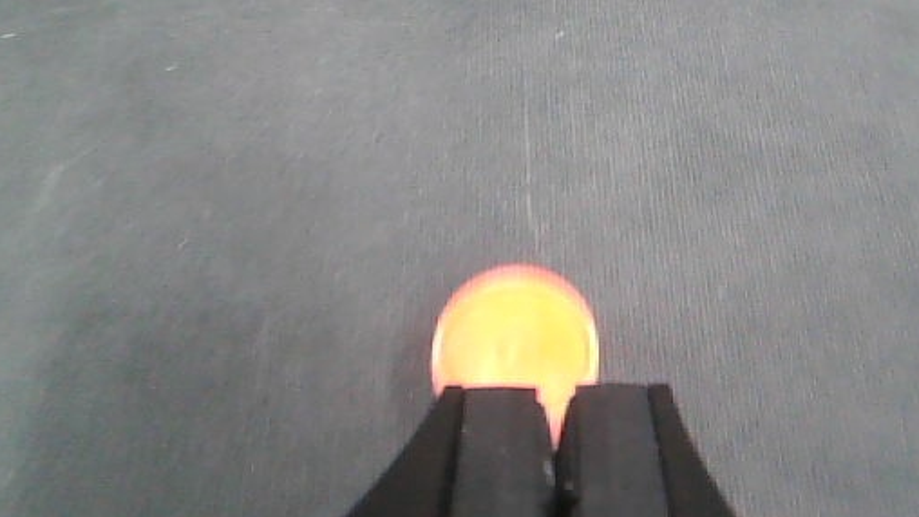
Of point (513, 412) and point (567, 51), point (513, 412) is higher.
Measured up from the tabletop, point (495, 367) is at sixty-nine millimetres.
